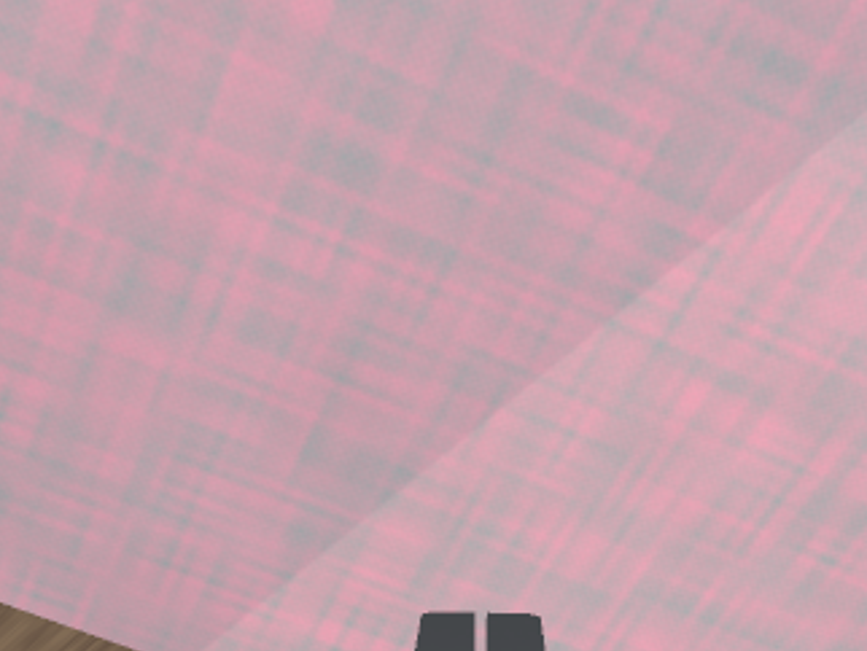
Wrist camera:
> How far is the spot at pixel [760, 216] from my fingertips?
Roughly 76 millimeters.
